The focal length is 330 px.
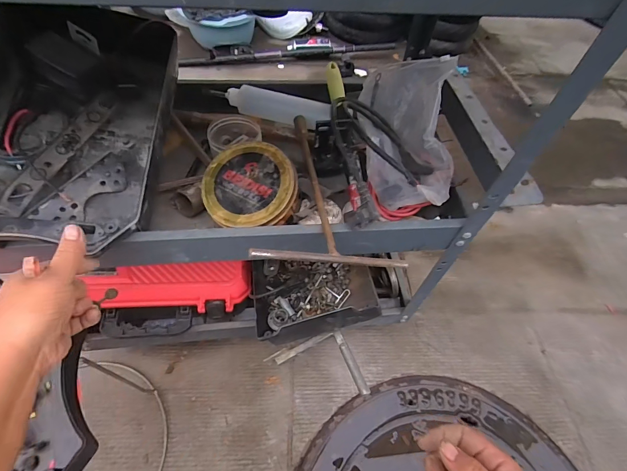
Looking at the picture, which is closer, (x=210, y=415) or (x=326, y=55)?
(x=210, y=415)

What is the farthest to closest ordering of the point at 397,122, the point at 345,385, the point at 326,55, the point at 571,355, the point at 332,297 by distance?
the point at 326,55, the point at 571,355, the point at 345,385, the point at 332,297, the point at 397,122

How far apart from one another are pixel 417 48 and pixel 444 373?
67.6cm

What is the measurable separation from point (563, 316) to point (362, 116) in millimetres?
775

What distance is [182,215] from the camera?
1.592ft

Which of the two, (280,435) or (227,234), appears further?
(280,435)

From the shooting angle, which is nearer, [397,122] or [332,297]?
[397,122]

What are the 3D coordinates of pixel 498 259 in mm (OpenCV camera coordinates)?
(516, 68, 919)

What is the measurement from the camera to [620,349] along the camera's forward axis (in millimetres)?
817

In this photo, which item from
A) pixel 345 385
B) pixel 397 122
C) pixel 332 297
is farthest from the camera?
pixel 345 385

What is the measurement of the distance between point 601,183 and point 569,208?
0.24 metres

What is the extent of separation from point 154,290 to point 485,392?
71.8cm

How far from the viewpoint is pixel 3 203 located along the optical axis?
40.8 centimetres

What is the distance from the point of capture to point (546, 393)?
0.74 meters

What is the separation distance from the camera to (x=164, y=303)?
0.59 metres

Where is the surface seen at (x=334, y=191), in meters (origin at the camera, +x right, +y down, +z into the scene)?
(0.030, -0.062, 0.476)

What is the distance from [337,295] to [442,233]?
25.4cm

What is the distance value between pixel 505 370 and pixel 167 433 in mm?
741

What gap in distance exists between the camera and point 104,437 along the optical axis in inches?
24.97

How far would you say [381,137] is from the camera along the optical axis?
0.53 metres

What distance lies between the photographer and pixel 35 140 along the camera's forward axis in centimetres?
45.3

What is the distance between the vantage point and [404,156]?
0.49 metres

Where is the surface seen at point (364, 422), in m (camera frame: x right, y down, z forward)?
(0.106, 0.386, 0.682)
